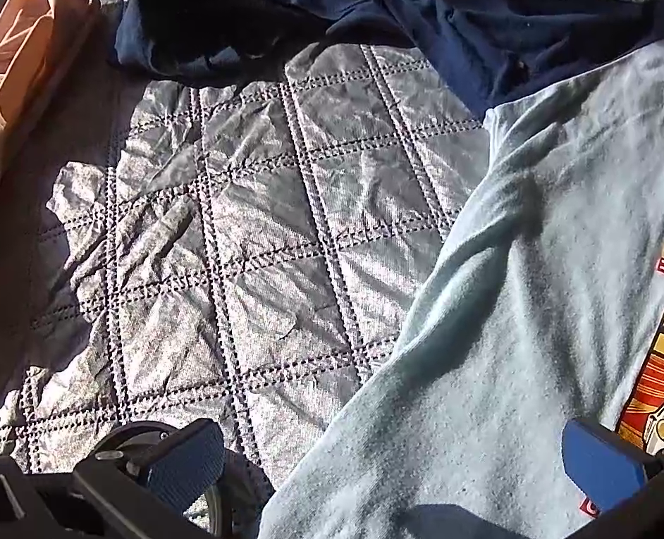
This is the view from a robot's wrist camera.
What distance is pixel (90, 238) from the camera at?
Around 23.7 centimeters.
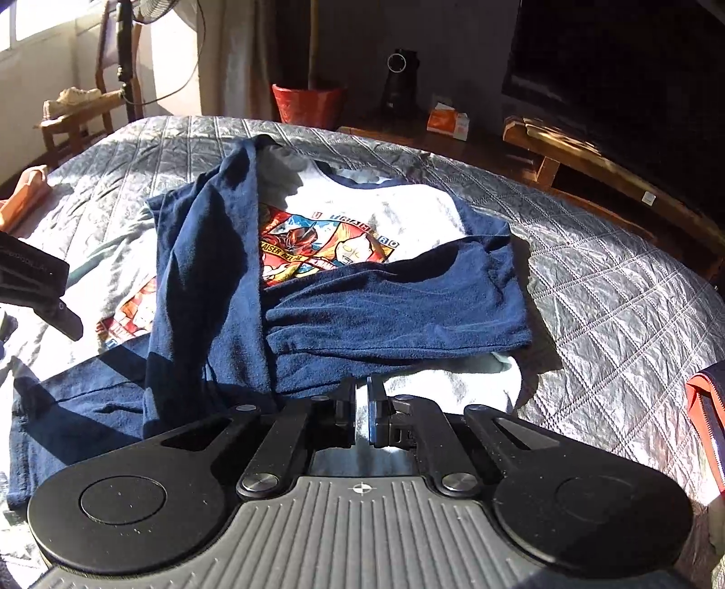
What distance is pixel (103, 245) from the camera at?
Around 25.7 centimeters.
